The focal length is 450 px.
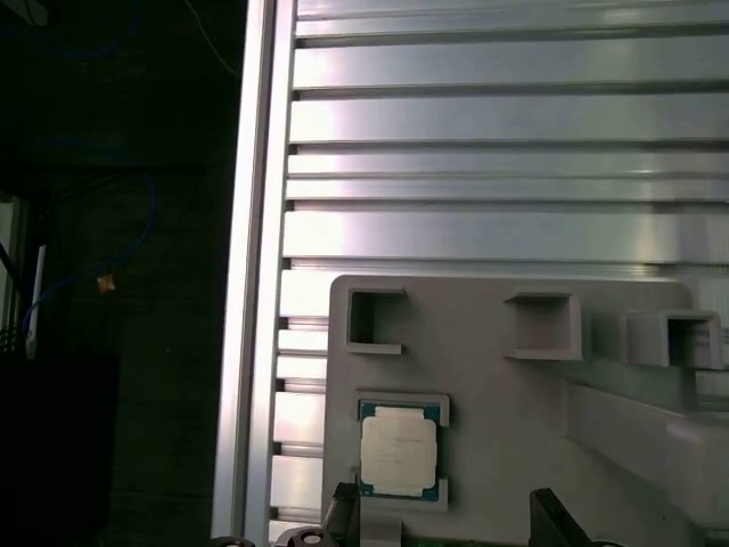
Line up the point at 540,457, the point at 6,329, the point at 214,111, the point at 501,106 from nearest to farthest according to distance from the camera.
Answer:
the point at 540,457, the point at 501,106, the point at 6,329, the point at 214,111

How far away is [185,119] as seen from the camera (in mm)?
1233

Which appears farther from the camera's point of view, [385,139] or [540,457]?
[385,139]

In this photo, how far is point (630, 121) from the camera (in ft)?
0.94

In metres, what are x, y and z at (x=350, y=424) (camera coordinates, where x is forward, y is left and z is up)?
(0.276, 0.009, -0.089)

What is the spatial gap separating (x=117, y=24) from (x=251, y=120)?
1341 millimetres

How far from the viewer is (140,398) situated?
1.14m

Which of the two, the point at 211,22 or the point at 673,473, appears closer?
the point at 673,473

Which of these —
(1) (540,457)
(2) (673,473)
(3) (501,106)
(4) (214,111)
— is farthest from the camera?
(4) (214,111)

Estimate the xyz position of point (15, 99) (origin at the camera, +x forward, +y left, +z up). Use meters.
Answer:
(1.298, 1.020, 0.522)

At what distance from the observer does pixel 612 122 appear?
0.29 meters

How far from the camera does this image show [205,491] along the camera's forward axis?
1092mm

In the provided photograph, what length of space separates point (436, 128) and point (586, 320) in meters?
0.15

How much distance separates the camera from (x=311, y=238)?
0.984 feet

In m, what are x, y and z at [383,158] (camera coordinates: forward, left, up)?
(0.302, -0.012, 0.080)

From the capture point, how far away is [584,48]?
0.29 metres

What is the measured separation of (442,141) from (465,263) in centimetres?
8.2

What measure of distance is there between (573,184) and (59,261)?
1334 millimetres

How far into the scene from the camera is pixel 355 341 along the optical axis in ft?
0.84

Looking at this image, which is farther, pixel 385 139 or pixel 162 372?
pixel 162 372

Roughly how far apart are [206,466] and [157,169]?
0.76m

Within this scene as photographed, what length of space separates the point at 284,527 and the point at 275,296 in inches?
5.66

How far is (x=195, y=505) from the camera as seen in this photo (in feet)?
3.58
